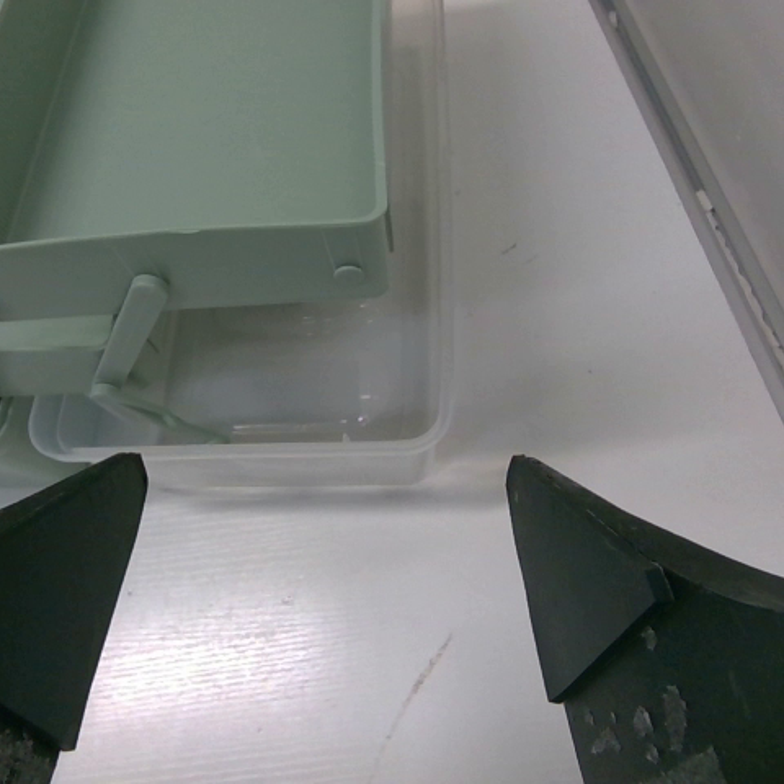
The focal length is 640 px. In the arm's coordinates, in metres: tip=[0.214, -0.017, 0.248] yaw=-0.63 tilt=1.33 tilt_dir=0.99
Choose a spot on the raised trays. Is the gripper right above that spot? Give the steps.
Raised trays: pixel (188, 147)
Spot straight below the gripper: (419, 607)
Error right in the picture ≈ -0.074 m
Error up in the picture ≈ 0.165 m
Picture right, in the arm's axes = (cos(yaw), sin(yaw)) = (cos(-0.63), sin(-0.63)) = (0.808, -0.589)
Picture up, in the arm's axes = (-sin(yaw), cos(yaw)) = (0.589, 0.808)
Move = error right × picture right + error up × picture up = -0.074 × (0.808, -0.589) + 0.165 × (0.589, 0.808) = (0.037, 0.177) m
New position = tip + move = (0.214, -0.017) + (0.037, 0.177) = (0.251, 0.160) m
Length of the move = √(0.037² + 0.177²) = 0.181 m
Lined up (within 0.02 m)? 0.181 ≥ 0.02, so no
